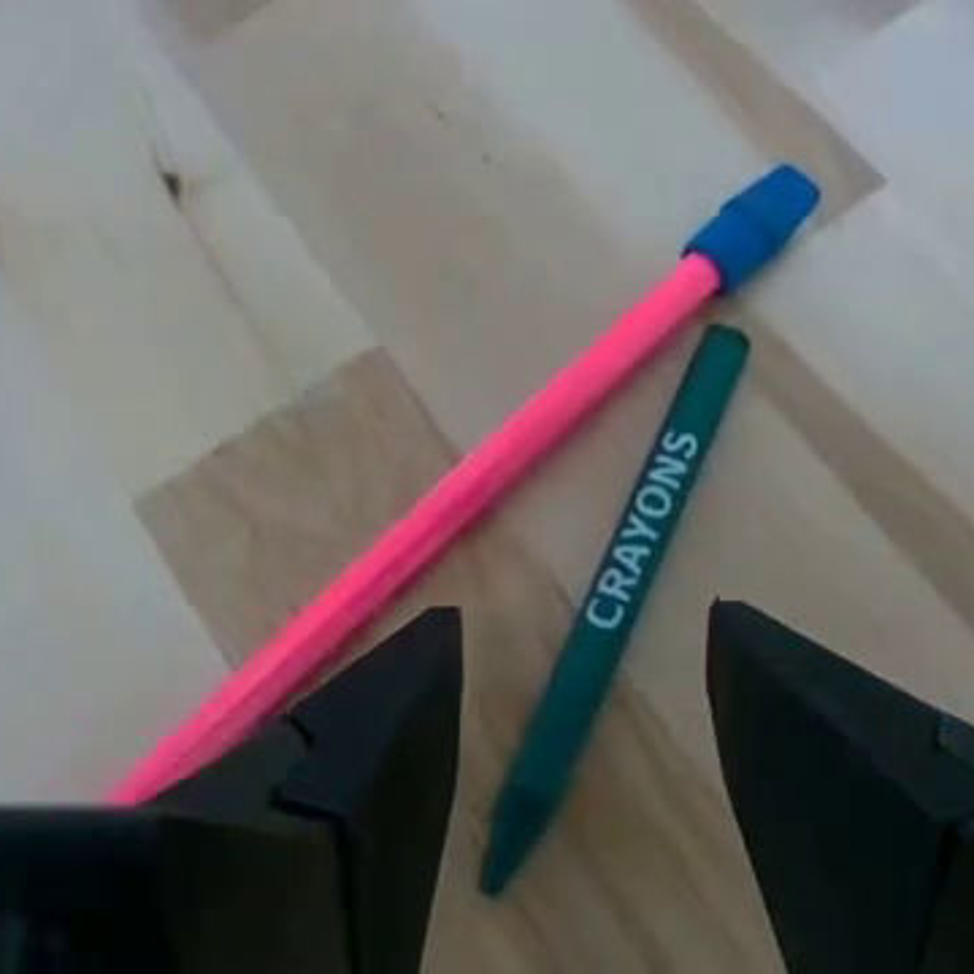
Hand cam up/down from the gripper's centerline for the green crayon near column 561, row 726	Down
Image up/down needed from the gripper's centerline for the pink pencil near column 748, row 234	Up
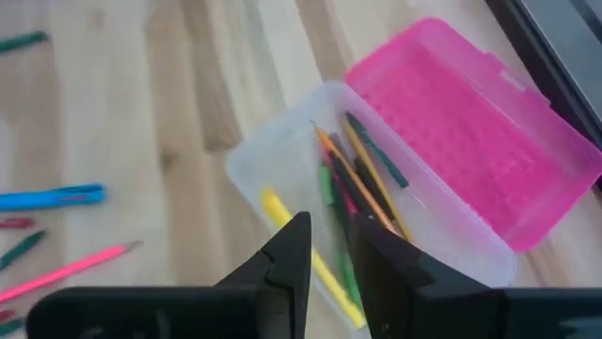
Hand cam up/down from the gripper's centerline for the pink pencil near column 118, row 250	Down
